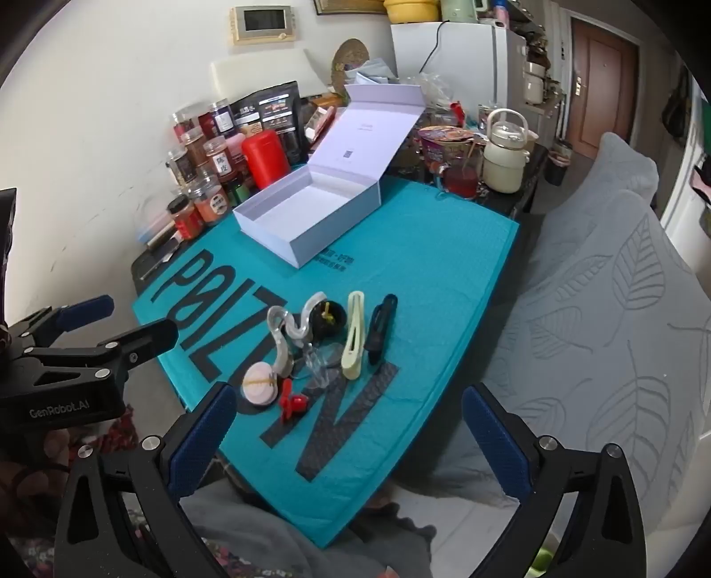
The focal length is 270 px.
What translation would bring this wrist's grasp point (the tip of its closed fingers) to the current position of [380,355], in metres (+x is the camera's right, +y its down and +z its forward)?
(0.037, 0.026, 0.199)

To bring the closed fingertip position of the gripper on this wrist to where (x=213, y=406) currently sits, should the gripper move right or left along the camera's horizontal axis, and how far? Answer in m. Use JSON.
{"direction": "left", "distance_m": 0.050}

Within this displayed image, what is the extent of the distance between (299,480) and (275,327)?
0.192 m

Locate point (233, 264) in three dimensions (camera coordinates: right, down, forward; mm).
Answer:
(-225, -76, 499)

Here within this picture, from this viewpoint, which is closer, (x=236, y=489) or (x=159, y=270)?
(x=236, y=489)

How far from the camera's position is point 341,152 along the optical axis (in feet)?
1.802

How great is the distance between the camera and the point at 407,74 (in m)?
0.870

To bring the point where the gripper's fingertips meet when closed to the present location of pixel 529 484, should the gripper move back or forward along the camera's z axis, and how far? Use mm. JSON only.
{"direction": "back", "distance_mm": 80}

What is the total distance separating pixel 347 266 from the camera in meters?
0.441

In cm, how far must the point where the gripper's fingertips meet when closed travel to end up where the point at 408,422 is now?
18.6

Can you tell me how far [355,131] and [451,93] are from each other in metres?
0.436

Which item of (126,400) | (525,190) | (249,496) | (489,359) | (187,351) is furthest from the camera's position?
(126,400)

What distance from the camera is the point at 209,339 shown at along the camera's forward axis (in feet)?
1.292

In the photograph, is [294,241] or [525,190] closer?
[294,241]

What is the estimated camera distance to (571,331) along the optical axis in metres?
0.272

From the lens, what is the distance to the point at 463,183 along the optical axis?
18.98 inches

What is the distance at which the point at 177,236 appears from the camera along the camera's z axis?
2.086ft

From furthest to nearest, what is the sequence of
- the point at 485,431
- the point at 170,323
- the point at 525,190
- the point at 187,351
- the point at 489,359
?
the point at 525,190 > the point at 489,359 > the point at 187,351 > the point at 170,323 > the point at 485,431

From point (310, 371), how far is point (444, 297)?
0.682 feet

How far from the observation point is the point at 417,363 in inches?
12.59

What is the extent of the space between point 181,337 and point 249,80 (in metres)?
0.770

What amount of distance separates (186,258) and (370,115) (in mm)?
545

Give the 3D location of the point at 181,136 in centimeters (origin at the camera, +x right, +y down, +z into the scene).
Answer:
(-43.0, -42.9, 50.7)

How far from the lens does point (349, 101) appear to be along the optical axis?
2.396 feet

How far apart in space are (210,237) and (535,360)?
0.697 m

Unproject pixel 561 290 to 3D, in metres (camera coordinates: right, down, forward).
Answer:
(0.338, -0.021, 0.340)

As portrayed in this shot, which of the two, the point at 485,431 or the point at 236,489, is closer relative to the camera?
the point at 485,431
